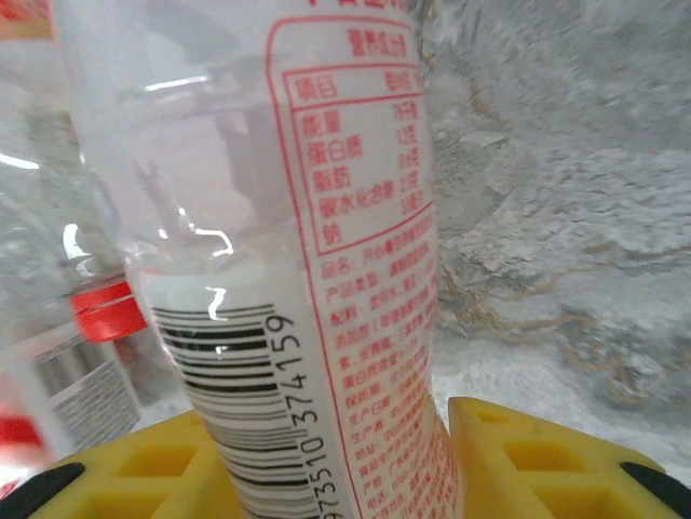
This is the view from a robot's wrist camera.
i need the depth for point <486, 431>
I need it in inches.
Estimated at 2.9 in.
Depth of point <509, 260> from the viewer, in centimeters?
It's 15.6 cm away.
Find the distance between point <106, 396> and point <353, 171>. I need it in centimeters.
It's about 15.4 cm.
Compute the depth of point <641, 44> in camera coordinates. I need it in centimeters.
Close to 13.6 cm.
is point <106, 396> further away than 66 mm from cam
yes
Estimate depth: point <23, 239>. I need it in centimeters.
Around 17.8 cm.
